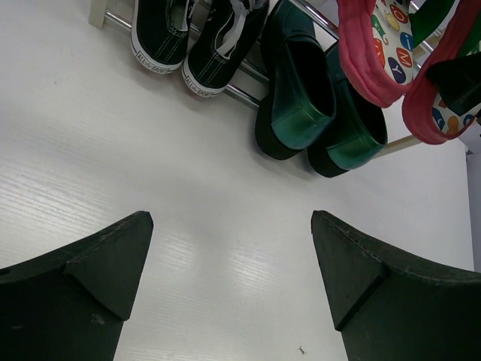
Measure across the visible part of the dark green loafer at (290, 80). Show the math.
Physical size ≈ 8.6 cm
Edge pixels: (269, 79), (331, 83)
Size in pixels = √((331 - 269)² + (83 - 79)²) = 62 px
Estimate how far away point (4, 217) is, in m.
0.28
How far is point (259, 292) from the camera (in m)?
0.40
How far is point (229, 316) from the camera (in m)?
0.37
